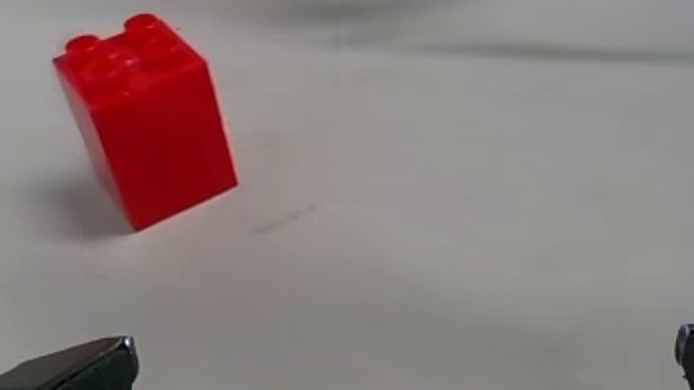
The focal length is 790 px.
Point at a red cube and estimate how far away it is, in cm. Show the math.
Pixel: (137, 85)
Opposite edges: (118, 35), (186, 206)
Size in pixels = √((186 − 118)² + (206 − 35)²) = 184 px
Real size ≈ 4.6 cm
Depth = focal length × real size / size in pixels = 790 × 4.6 / 184 = 19.7 cm
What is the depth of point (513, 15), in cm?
26.2
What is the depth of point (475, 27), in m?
0.260
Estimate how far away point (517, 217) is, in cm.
19.2
